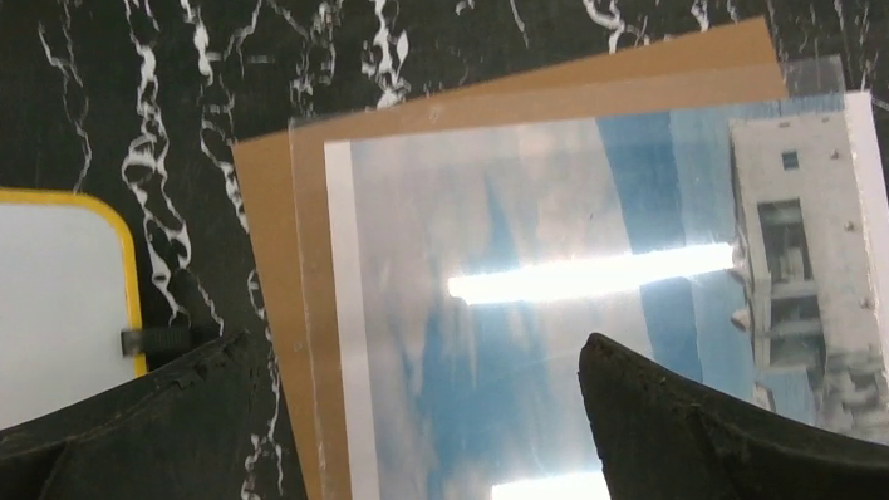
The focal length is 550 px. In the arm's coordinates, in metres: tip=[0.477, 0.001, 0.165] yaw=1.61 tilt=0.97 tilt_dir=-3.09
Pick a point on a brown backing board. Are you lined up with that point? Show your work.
Brown backing board: at (656, 64)
Where the gripper would land if lowered straight down: (425, 335)
Offset right in the image ≈ 0.127 m
Offset up in the image ≈ 0.148 m
Image right, in the arm's axes = (cos(yaw), sin(yaw)) = (cos(1.61), sin(1.61)) = (-0.039, 0.999)
Image up, in the arm's axes = (-sin(yaw), cos(yaw)) = (-0.999, -0.039)
Move = offset right × image right + offset up × image up = 0.127 × (-0.039, 0.999) + 0.148 × (-0.999, -0.039) = (-0.153, 0.121) m
Goal = tip + move = (0.477, 0.001) + (-0.153, 0.121) = (0.324, 0.122) m
Distance to move = √((-0.153)² + 0.121²) = 0.195 m
Lined up (within 0.02 m)? 0.195 ≥ 0.02, so no
